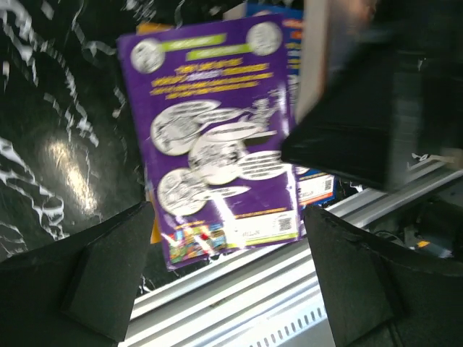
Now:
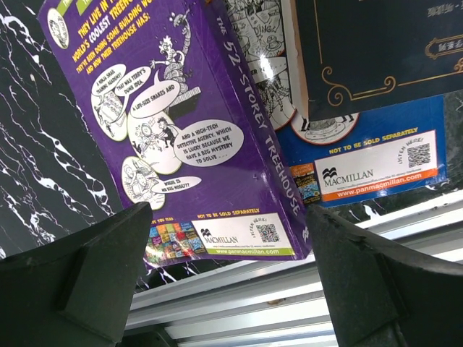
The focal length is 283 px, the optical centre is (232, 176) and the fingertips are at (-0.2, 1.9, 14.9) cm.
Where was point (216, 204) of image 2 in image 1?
[253, 207]
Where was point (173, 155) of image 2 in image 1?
[231, 171]
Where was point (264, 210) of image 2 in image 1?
[288, 208]
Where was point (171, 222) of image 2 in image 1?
[201, 224]
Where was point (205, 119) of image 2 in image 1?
[270, 150]
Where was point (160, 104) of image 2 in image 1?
[237, 135]
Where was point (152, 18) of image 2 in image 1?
[257, 86]
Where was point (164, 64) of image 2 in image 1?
[251, 113]
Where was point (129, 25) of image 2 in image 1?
[236, 83]
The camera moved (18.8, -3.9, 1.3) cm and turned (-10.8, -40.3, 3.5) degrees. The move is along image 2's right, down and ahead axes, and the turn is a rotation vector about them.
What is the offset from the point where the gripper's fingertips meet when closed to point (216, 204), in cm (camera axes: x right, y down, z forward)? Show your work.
Same point in image 1: (253, 207)
Lens distortion: small
Without the rotation = (253, 207) rotated by (10.8, 40.3, -3.5) degrees = (512, 142)
Disparity in x = 512 − 216 = 296 px
Pixels from centre = 512 − 232 = 280 px
Depth = (focal length × move right − pixels from centre × move ahead) / disparity = (283 × 18.8 − 280 × 1.3) / 296 = (5320.4 − 364) / 296 = 4956.4 / 296 = 16.7 cm
Right of the camera = (x − centre x) × depth / focal length = (216 − 232) × 16.7 / 283 = -0.9 cm
Down from the camera = (y − centre y) × depth / focal length = (204 − 176) × 16.7 / 283 = 1.7 cm
From the fingertips = (right, down, depth) − fingertips = (-0.9, 1.7, 16.7) − (-0.2, 1.9, 14.9) = (-0.7, -0.2, 1.8) cm
Between the fingers? maybe
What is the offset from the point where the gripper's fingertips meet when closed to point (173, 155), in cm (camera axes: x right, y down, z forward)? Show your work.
Same point in image 1: (231, 171)
Lens distortion: small
Without the rotation = (231, 171) rotated by (10.8, 40.3, -3.5) degrees = (472, 96)
Disparity in x = 472 − 173 = 299 px
Pixels from centre = 472 − 232 = 240 px
Depth = (focal length × move right − pixels from centre × move ahead) / disparity = (283 × 18.8 − 240 × 1.3) / 299 = (5320.4 − 312) / 299 = 5008.4 / 299 = 16.8 cm
Right of the camera = (x − centre x) × depth / focal length = (173 − 232) × 16.8 / 283 = -3.5 cm
Down from the camera = (y − centre y) × depth / focal length = (155 − 176) × 16.8 / 283 = -1.2 cm
From the fingertips = (right, down, depth) − fingertips = (-3.5, -1.2, 16.8) − (-0.2, 1.9, 14.9) = (-3.3, -3.1, 1.9) cm
Between the fingers? no
